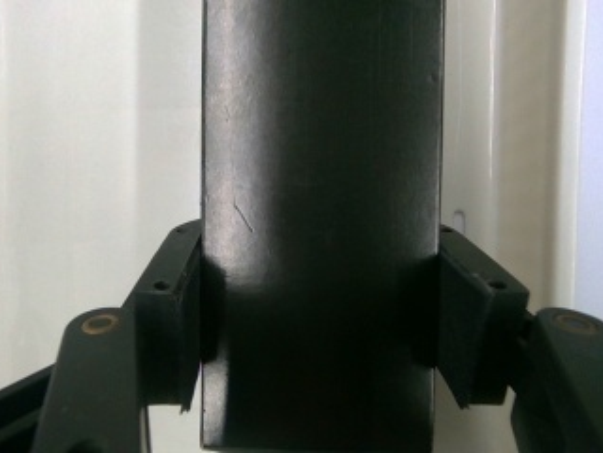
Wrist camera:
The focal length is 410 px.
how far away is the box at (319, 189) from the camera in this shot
Close to 82 millimetres.
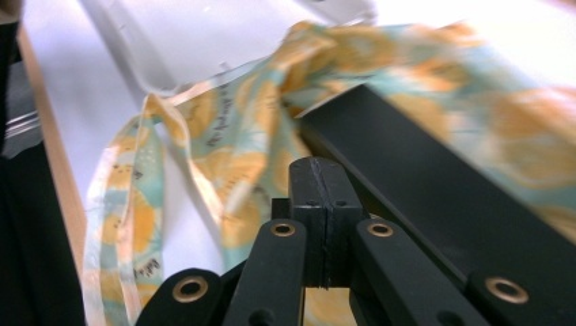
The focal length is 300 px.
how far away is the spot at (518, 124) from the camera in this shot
Close to 139 millimetres.
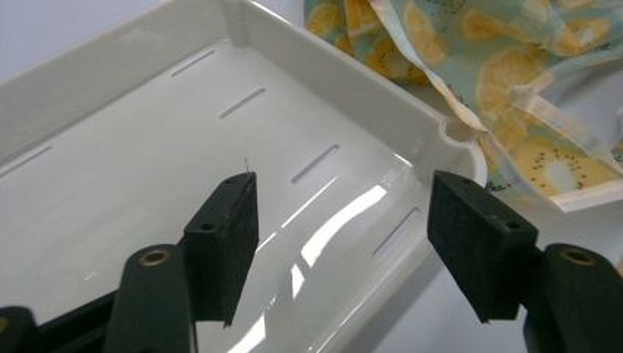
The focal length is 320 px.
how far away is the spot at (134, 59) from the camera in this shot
Close to 199 millimetres.
